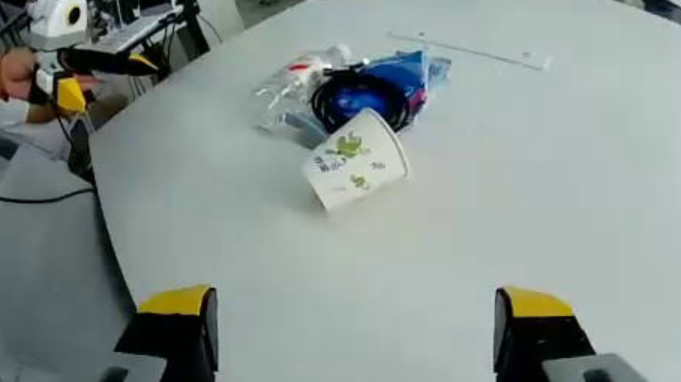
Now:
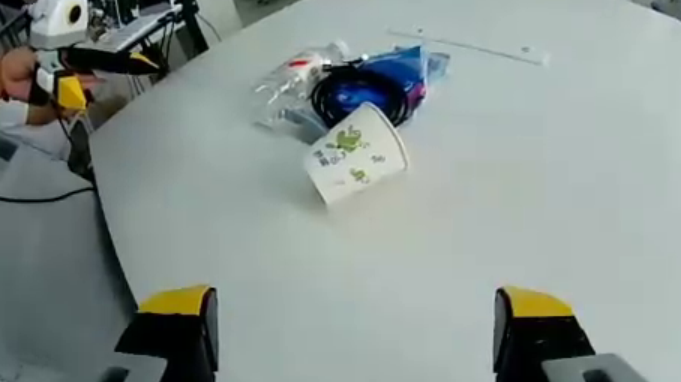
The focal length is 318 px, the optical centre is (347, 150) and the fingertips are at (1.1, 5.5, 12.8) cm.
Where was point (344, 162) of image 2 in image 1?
[344, 168]
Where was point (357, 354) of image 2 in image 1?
[358, 359]
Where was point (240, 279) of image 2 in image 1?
[241, 280]
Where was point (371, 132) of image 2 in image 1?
[371, 138]
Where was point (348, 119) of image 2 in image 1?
[348, 125]
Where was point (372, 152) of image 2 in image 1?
[372, 158]
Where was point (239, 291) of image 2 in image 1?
[238, 292]
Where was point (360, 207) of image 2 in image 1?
[361, 212]
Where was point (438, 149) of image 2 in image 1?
[439, 153]
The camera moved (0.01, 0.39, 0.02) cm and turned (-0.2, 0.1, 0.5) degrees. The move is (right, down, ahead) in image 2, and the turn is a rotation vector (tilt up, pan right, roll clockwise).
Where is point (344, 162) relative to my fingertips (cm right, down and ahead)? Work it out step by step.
In image 1: (344, 168)
Lens distortion: small
Without the rotation = (344, 168) rotated by (0.2, -0.1, -0.5) degrees = (344, 167)
Parallax in y = 167 - 162 = 5 px, too small to triangulate
Depth by eye ≈ 26.0 cm
Right of the camera = (x - centre x) × depth / focal length = (344 - 347) × 26.0 / 318 = -0.2 cm
Down from the camera = (y - centre y) × depth / focal length = (162 - 150) × 26.0 / 318 = 1.0 cm
From the fingertips = (right, down, depth) - fingertips = (-0.2, 1.0, 26.0) - (1.1, 5.5, 12.8) = (-1.3, -4.5, 13.2) cm
Between the fingers? no
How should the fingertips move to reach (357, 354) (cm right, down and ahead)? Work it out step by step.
In image 1: (358, 359)
Lens distortion: too large to triangulate
Depth by eye ≈ 18.5 cm
Right of the camera ≈ 0.7 cm
Down from the camera ≈ 14.0 cm
From the fingertips = (right, down, depth) - fingertips = (0.7, 14.0, 18.5) - (1.1, 5.5, 12.8) = (-0.4, 8.5, 5.7) cm
Between the fingers? no
